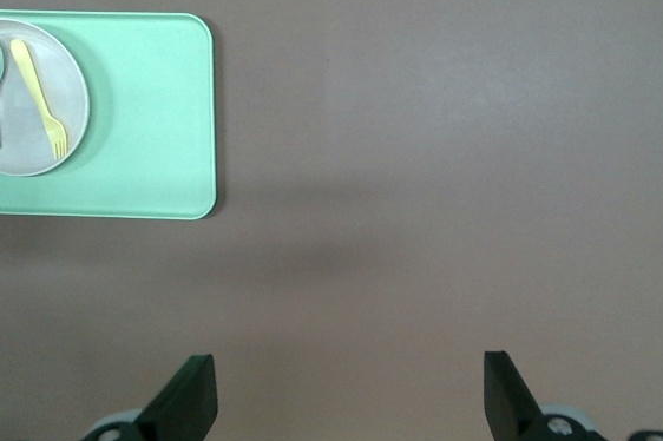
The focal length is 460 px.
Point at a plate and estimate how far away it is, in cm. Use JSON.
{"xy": [71, 85], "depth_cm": 59.3}
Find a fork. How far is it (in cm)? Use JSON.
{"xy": [38, 97], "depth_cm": 59.5}
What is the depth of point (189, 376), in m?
0.13
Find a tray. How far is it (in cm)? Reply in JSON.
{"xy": [142, 144], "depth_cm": 60.4}
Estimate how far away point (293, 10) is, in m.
0.58
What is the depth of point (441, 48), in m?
0.58
